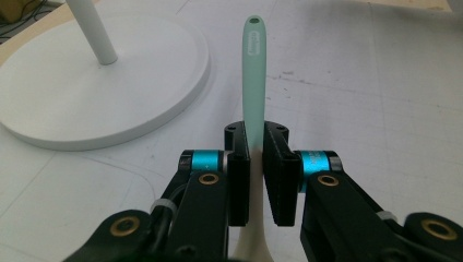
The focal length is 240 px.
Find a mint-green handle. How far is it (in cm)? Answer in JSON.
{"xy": [254, 35], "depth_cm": 12.9}
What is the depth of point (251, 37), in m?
0.128
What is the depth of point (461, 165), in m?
0.174
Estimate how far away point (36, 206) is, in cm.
15.9
